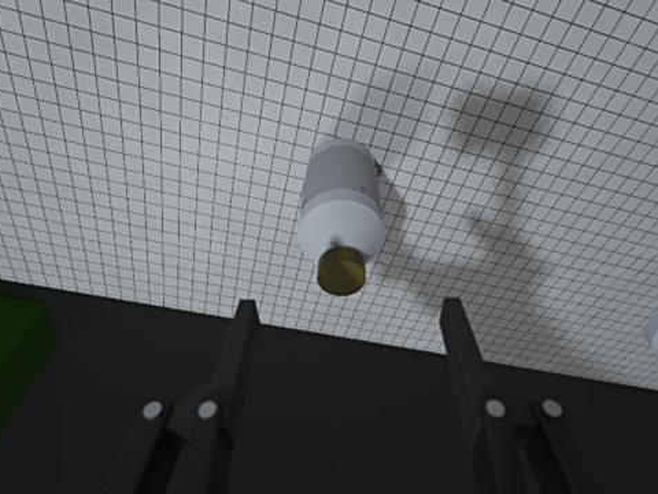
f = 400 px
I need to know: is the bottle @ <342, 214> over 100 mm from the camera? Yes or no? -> Yes.
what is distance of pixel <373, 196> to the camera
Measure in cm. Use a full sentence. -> The range from the camera to pixel <373, 196> is 27.4 cm.
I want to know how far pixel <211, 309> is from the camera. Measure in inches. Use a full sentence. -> The camera sees pixel <211, 309> at a depth of 18.2 in.
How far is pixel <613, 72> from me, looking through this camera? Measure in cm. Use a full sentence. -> The depth of pixel <613, 72> is 28.9 cm.
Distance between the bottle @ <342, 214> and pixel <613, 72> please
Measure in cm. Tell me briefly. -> Straight-line distance, the bottle @ <342, 214> to pixel <613, 72>: 23.3 cm.
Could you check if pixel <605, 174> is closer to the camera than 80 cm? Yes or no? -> Yes.
